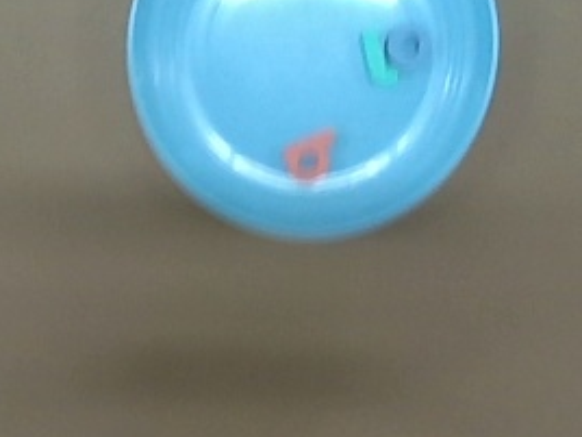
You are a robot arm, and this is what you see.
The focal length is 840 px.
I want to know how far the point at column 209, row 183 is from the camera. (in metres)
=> Around 0.478 m
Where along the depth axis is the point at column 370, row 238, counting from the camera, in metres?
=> Around 0.506 m
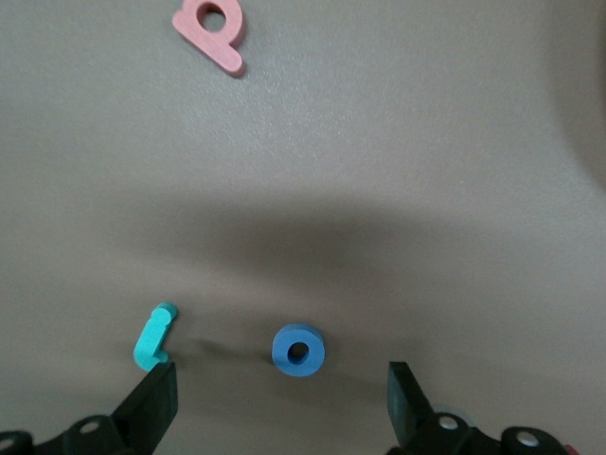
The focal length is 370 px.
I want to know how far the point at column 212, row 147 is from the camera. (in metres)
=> Around 0.162 m
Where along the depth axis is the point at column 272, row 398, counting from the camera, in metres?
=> Around 0.184 m
